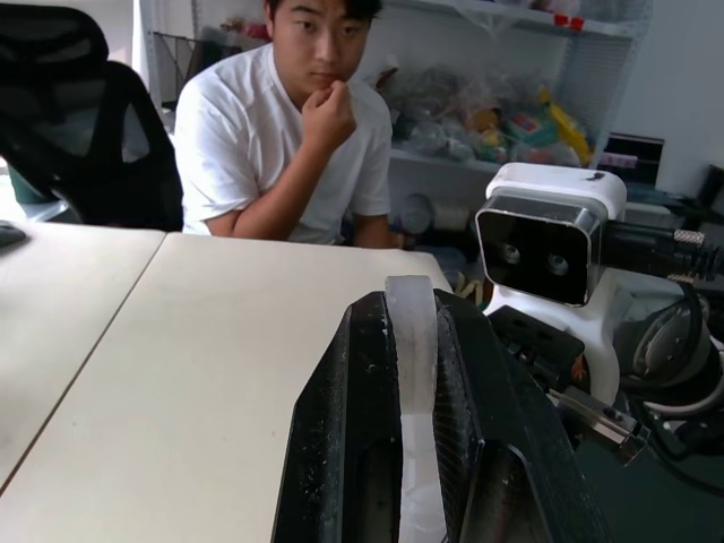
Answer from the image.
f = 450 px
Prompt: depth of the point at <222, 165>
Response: about 795 mm

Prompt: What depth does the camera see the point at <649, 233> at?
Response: about 137 mm

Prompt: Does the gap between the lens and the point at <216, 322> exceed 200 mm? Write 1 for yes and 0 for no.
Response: 1

